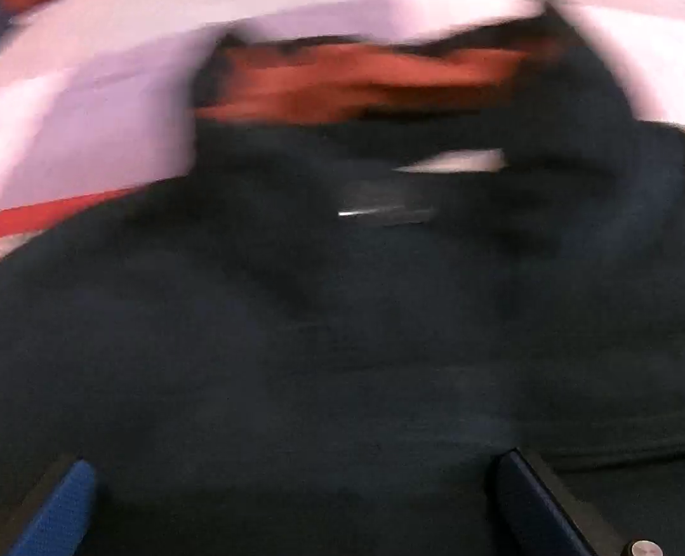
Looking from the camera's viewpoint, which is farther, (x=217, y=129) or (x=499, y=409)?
(x=217, y=129)

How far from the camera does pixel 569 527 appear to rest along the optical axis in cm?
6.6

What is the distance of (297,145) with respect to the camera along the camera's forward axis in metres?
0.151

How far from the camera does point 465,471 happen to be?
3.84 inches

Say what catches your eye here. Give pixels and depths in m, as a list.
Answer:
- large dark navy hooded garment (361, 329): 0.117 m

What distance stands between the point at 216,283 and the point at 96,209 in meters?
0.063

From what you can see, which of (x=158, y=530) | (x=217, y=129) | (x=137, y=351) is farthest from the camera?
(x=217, y=129)

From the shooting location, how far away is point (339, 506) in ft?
0.291

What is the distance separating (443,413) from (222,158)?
0.389 feet

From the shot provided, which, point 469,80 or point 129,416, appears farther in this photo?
point 469,80

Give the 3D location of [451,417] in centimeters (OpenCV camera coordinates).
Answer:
(3.1, 3.8, 10.5)

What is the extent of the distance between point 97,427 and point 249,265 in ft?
0.224

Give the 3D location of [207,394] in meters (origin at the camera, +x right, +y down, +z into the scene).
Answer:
(-0.037, 0.032, 0.104)

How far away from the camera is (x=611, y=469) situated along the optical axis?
0.317ft

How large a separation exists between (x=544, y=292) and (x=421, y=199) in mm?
54

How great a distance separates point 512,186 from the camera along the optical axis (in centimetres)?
14.8

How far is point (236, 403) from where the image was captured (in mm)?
103

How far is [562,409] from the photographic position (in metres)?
0.107
